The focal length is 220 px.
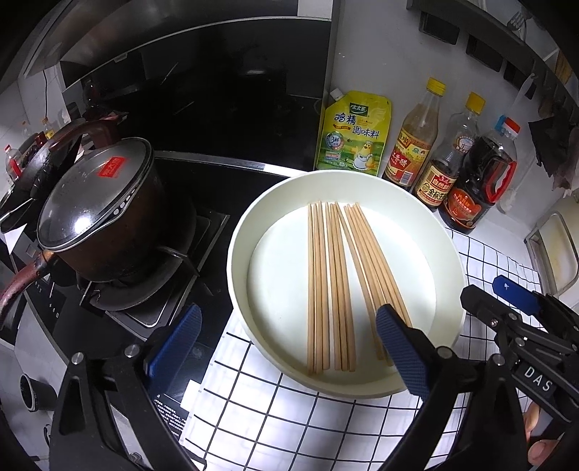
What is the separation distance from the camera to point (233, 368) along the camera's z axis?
0.222 metres

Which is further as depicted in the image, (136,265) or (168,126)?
(168,126)

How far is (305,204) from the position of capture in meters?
0.330

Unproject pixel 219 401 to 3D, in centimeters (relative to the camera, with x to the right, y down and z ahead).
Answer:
(-7.9, 18.0, 19.7)

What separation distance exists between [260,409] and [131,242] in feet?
0.765

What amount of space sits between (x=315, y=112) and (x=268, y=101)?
0.264ft

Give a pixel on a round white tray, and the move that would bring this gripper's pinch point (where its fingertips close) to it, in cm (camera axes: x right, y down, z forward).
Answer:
(456, 261), offset (22.2, -1.1, 10.0)

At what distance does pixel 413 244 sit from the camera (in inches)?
12.11

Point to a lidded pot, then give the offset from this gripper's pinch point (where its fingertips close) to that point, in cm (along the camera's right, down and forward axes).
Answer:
(101, 214), offset (-17.5, -6.2, 2.0)

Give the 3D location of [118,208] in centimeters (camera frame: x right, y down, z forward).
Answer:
(-16.2, -3.3, 16.5)

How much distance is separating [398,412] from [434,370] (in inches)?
9.18

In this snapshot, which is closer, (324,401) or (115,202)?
(115,202)

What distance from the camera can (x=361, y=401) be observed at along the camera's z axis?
0.204 m

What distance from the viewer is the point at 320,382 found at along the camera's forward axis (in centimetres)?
18.3

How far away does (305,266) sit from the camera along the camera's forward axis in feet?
0.918

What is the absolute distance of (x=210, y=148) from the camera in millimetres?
422

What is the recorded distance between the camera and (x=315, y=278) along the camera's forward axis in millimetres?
270

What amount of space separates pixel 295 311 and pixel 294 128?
29.0cm

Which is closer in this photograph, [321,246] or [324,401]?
[324,401]
